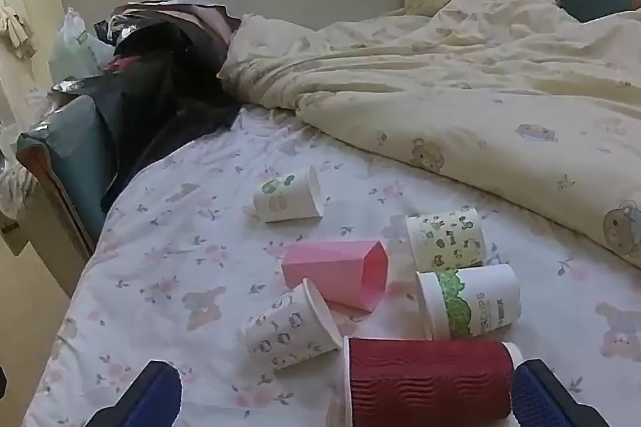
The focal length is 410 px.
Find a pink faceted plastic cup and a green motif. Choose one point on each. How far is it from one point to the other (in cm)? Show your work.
Pink faceted plastic cup: pixel (338, 272), depth ≈ 38.4 cm
Green motif: pixel (272, 186), depth ≈ 52.0 cm
Gap across the image ≈ 13.5 cm
Depth gap = 52.0 - 38.4 = 13.6 cm
Distance = √(gap across the image² + depth gap²) = √(13.5² + 13.6²) = 19.2 cm
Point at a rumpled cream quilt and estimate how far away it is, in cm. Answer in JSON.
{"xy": [560, 106], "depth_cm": 52.4}
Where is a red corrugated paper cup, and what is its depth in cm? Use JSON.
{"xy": [431, 392], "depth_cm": 25.2}
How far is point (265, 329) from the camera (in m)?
0.33
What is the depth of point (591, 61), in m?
0.65
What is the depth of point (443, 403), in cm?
25.2
